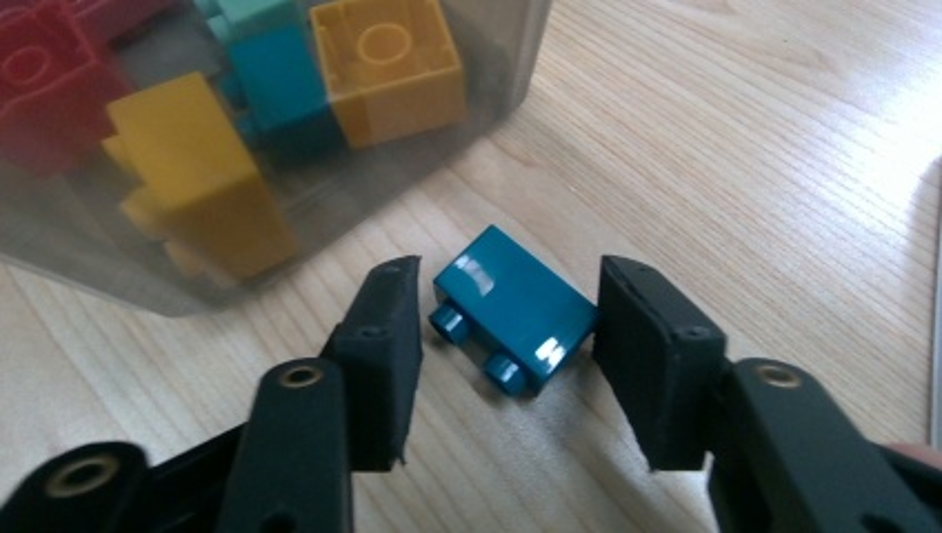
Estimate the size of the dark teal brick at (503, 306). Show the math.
Real span ≈ 2.8 cm
Edges: (451, 260), (565, 362)
Apparent span = √((565 − 451)² + (362 − 260)²) = 153 px
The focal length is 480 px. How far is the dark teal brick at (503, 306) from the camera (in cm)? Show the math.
Distance = focal length × real span / apparent span = 480 × 2.8 / 153 = 8.8 cm
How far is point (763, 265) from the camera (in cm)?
11.9
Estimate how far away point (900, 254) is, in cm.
12.0
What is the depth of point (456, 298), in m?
0.089
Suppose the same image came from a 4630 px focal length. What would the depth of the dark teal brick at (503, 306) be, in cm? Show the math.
Distance = focal length × real span / apparent span = 4630 × 2.8 / 153 = 84.7 cm
